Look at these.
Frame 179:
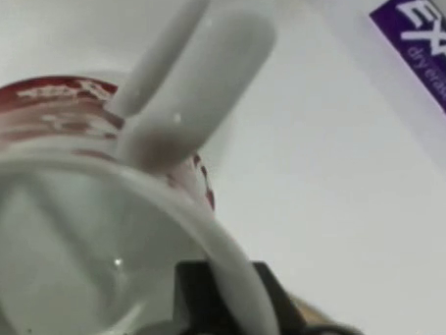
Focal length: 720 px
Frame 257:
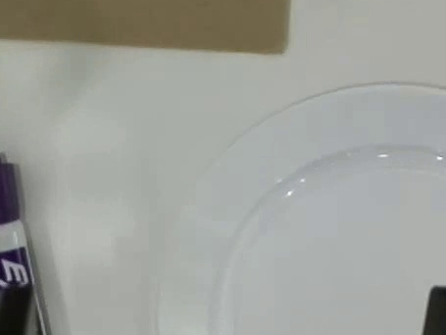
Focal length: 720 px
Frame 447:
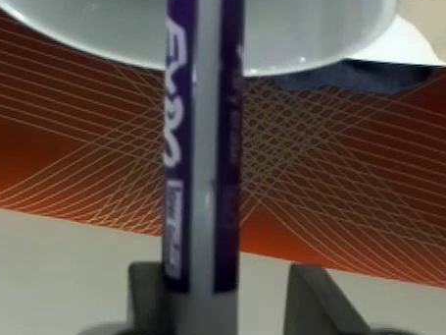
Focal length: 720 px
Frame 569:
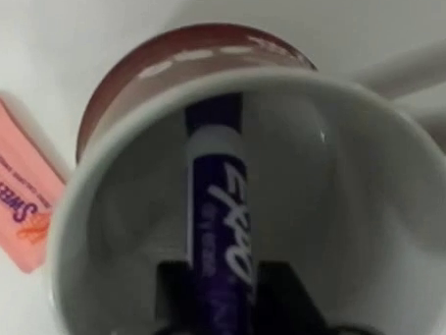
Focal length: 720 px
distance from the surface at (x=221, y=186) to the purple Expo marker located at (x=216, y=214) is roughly 0.3 inches
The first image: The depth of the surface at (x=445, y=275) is 10.6 inches.
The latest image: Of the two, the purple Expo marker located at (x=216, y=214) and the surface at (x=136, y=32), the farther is the surface at (x=136, y=32).
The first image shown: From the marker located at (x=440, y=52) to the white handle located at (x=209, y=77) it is 5.3 inches.
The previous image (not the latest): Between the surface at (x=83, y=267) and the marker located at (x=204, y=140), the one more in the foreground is the marker located at (x=204, y=140).
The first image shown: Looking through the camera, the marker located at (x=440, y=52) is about 9.5 inches away.
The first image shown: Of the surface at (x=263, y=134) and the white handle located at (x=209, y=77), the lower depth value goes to the white handle located at (x=209, y=77).
